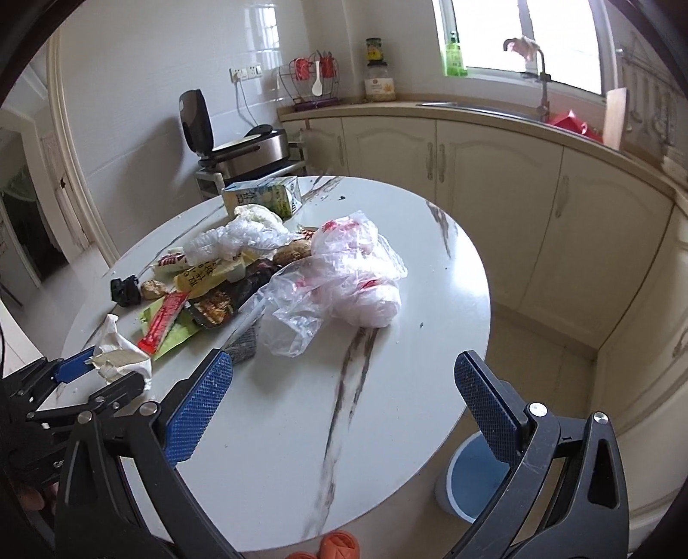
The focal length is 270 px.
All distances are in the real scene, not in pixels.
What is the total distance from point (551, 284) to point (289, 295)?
0.959 metres

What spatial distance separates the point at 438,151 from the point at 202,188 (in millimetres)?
971

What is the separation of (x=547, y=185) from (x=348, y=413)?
2.749 feet

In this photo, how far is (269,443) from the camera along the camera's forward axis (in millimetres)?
130

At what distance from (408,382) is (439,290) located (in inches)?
3.52

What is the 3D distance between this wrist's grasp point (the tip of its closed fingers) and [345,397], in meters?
0.043

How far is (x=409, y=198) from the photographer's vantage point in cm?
35.8

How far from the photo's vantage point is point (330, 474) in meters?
0.114

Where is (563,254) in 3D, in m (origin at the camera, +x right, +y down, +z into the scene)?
(0.735, -0.072, 0.648)

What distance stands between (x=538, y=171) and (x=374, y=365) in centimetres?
79.7

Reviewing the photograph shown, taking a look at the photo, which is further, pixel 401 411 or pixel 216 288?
pixel 216 288

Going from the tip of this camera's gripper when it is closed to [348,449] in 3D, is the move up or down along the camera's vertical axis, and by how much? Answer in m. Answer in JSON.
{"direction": "down", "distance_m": 0.059}

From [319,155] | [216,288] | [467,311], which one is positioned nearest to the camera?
[467,311]

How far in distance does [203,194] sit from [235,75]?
0.607m

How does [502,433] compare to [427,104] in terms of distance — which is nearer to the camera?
[502,433]

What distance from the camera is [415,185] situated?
36.81 inches

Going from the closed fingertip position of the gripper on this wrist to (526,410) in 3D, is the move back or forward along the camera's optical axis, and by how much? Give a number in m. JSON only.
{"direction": "back", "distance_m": 0.066}

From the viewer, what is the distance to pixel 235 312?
0.720 feet

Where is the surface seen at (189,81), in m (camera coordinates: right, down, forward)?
(-0.663, -0.850, 0.785)

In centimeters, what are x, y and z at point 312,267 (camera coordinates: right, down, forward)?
(-2.1, -0.7, 19.7)

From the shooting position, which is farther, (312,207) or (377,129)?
(377,129)

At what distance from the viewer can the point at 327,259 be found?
19.5cm

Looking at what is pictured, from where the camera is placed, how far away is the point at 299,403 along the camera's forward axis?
0.151 m

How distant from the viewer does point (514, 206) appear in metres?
0.707

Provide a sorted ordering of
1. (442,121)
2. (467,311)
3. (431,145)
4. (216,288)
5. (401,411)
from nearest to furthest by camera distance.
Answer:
(401,411)
(467,311)
(216,288)
(442,121)
(431,145)

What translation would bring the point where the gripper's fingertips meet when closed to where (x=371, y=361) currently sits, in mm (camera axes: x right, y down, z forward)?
(19, 20, 40)

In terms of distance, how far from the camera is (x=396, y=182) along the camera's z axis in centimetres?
98.2
